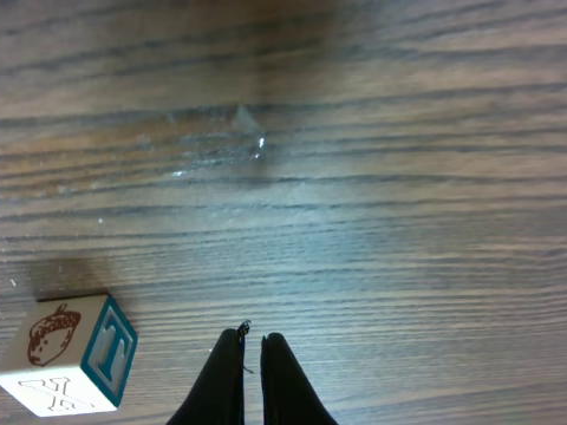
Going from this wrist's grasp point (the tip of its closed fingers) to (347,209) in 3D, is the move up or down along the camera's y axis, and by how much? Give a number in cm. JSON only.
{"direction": "up", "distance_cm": 3.5}

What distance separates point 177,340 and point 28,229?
0.07 meters

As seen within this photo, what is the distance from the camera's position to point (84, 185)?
10.9 cm

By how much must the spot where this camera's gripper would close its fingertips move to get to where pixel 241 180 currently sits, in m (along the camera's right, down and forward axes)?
(-0.007, -0.044, 0.016)

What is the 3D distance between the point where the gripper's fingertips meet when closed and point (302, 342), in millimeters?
71

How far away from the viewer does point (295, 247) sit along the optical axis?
0.13 metres

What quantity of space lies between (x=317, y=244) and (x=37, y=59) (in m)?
0.09

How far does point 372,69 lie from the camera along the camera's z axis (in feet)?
0.31

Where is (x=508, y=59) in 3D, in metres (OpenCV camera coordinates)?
(0.054, -0.037, 0.094)

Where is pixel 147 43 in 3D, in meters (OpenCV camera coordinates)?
(-0.032, -0.039, 0.087)

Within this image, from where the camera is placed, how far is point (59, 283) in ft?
0.44

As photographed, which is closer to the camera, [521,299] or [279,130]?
[279,130]

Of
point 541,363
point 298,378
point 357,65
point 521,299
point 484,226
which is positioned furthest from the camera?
point 541,363

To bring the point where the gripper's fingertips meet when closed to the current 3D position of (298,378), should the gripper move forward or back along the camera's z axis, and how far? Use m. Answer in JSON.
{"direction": "back", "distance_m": 0.026}

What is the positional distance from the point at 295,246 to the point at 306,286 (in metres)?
0.02

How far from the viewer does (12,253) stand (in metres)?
0.12

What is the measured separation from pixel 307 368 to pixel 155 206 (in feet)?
0.35

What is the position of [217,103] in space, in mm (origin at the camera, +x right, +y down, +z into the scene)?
(-17, -28, 97)

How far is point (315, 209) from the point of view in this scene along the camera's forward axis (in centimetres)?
11.9

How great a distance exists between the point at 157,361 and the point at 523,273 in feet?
0.49

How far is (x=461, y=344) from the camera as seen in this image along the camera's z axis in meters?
0.17

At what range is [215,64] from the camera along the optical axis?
91mm

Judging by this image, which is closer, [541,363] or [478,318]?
[478,318]

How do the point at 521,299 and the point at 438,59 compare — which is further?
the point at 521,299

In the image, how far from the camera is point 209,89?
3.71 inches

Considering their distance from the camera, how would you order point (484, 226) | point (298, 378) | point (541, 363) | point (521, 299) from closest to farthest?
point (298, 378), point (484, 226), point (521, 299), point (541, 363)

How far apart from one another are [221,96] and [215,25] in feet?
0.05
